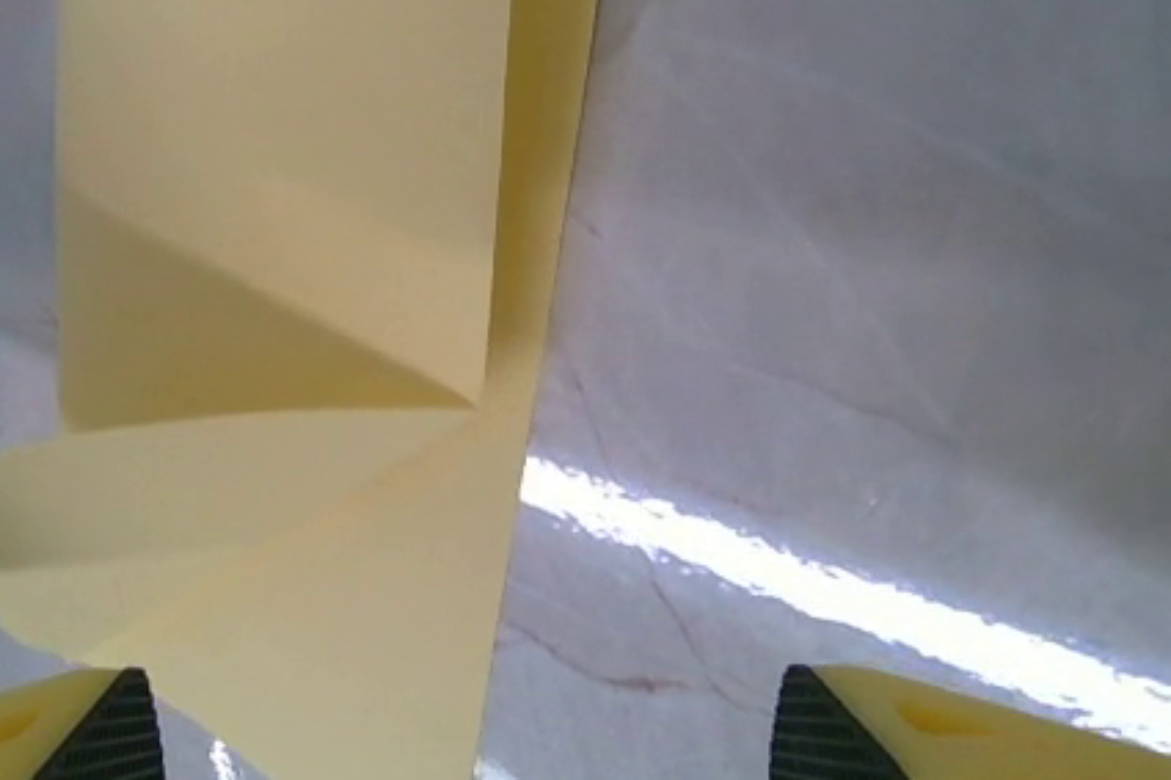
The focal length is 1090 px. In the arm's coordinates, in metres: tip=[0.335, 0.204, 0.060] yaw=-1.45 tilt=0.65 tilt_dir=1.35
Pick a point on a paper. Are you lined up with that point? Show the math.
Paper: at (315, 119)
Where the gripper would land if lowered vertically: (697, 521)
Gap right in the image ≈ -0.059 m
Gap up in the image ≈ 0.046 m
Image right, in the arm's axes = (cos(yaw), sin(yaw)) = (cos(-1.45), sin(-1.45)) = (0.121, -0.993)
Image up, in the arm's axes = (-sin(yaw), cos(yaw)) = (0.993, 0.121)
Move = gap right * image right + gap up * image up = -0.059 * (0.121, -0.993) + 0.046 * (0.993, 0.121) = (0.039, 0.064) m
Goal = tip + move = (0.335, 0.204) + (0.039, 0.064) = (0.374, 0.268) m
Distance to move = sqrt(0.039^2 + 0.064^2) = 0.075 m
Lined up (within 0.02 m)? 0.075 >= 0.02, so no
